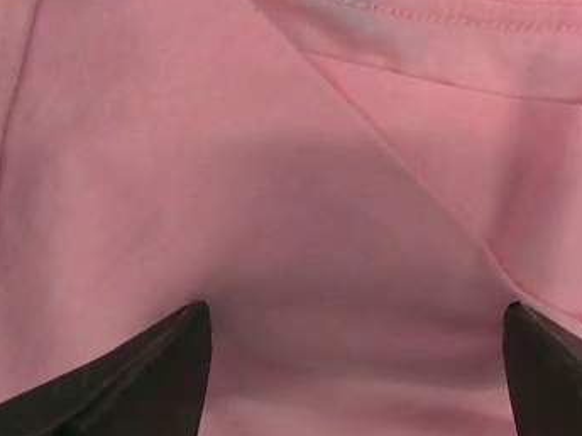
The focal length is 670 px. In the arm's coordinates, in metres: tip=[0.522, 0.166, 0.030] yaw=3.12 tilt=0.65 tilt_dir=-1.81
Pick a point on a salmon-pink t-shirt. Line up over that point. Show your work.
Salmon-pink t-shirt: pixel (137, 68)
Where the gripper would land: (352, 310)
Error right in the picture ≈ -0.044 m
Error up in the picture ≈ 0.053 m
Picture right, in the arm's axes = (cos(yaw), sin(yaw)) = (cos(3.12), sin(3.12)) = (-1.000, 0.022)
Picture up, in the arm's axes = (-sin(yaw), cos(yaw)) = (-0.022, -1.000)
Move = error right × picture right + error up × picture up = -0.044 × (-1.000, 0.022) + 0.053 × (-0.022, -1.000) = (0.043, -0.054) m
Goal = tip + move = (0.522, 0.166) + (0.043, -0.054) = (0.565, 0.112) m
Distance to move = √(0.043² + (-0.054)²) = 0.069 m
Lined up already (within 0.02 m)? 0.069 ≥ 0.02, so no
